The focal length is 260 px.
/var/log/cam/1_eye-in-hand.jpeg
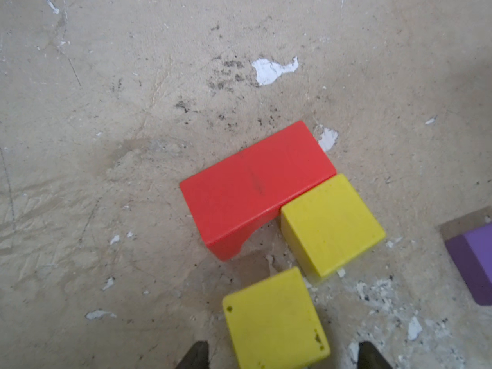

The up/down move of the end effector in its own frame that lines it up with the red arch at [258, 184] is 4.8 cm up.
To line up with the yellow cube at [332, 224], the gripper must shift right.
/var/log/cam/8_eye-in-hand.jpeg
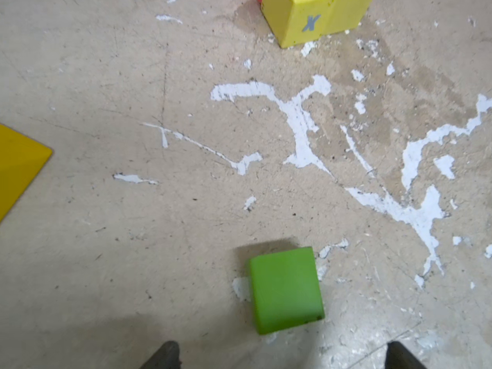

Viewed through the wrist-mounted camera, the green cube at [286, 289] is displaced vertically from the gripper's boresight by 0.9 cm up.
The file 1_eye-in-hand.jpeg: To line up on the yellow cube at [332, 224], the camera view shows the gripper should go up.
